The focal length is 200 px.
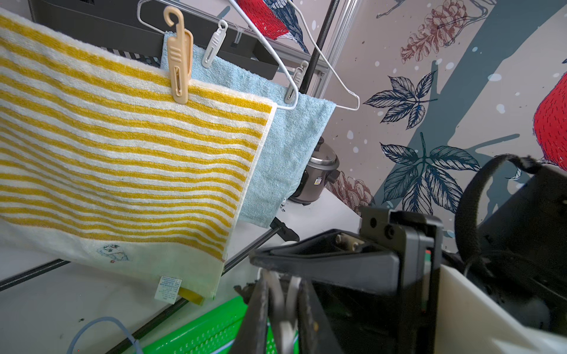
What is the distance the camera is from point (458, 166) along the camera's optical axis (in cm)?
59.5

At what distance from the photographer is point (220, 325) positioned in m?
0.299

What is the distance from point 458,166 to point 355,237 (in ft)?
2.171

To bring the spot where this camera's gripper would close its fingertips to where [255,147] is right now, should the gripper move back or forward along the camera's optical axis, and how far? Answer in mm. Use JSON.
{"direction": "forward", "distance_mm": 146}

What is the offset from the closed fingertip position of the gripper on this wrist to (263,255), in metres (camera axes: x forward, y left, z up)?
(0.016, 0.011, 0.007)

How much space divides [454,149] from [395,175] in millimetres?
182

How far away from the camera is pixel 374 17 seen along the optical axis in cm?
68.9

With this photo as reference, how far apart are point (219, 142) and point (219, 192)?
0.081 meters

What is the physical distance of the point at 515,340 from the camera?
0.220 feet

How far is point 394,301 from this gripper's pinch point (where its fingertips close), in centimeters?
6.4

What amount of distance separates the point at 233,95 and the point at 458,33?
0.686 metres

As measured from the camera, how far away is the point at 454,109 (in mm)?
573

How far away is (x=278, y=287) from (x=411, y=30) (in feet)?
2.646

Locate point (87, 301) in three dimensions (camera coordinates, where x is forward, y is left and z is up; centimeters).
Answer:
(33.1, 32.5, -20.0)

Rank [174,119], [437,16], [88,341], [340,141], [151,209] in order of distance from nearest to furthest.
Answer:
[174,119], [151,209], [88,341], [437,16], [340,141]

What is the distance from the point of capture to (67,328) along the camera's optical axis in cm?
30.0

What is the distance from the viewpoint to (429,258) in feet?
0.364

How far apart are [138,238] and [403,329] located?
13.37 inches

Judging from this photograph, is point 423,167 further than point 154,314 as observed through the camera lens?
Yes

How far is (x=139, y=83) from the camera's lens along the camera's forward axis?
179 millimetres

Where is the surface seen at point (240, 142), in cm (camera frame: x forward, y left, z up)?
(23.9, 5.0, 3.4)

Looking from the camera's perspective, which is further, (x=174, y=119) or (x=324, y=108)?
(x=324, y=108)

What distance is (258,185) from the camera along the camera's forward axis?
465 mm

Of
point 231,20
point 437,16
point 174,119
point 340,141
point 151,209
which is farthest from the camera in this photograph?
point 340,141

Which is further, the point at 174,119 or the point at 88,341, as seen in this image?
the point at 88,341

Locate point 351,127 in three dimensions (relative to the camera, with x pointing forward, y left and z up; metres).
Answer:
(0.810, -0.281, 0.174)

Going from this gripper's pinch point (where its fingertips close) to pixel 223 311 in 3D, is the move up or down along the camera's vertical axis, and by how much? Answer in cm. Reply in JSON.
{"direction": "down", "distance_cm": 14.4}
